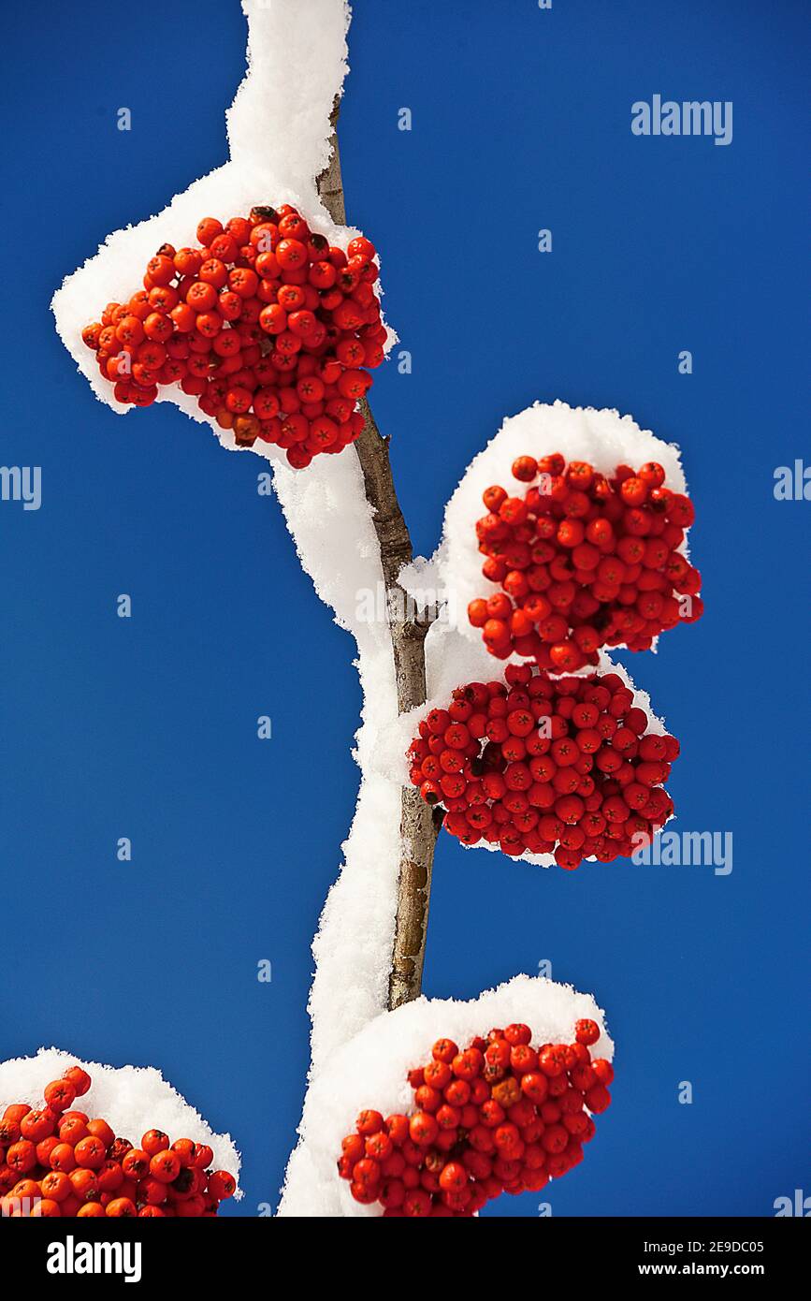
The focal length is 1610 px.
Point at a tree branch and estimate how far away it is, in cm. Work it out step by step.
Location: (402, 657)
Opposite edges: (337, 97), (414, 996)
Size in the image = √((414 - 337)² + (996 - 97)²) = 902 px
Physical size ≈ 32.5 cm
Distance from the camera = focal length × physical size / size in the image = 1610 × 32.5 / 902 = 58.0 cm
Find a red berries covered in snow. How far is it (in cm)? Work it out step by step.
Location: (253, 332)
Opposite edges: (87, 327), (381, 343)
Size in the image = √((381 - 87)² + (343 - 327)²) = 294 px
Physical size ≈ 9.0 cm
Distance from the camera = focal length × physical size / size in the image = 1610 × 9.0 / 294 = 49.3 cm
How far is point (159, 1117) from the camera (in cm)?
55.8
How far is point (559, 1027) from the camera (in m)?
0.541
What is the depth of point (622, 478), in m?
0.481
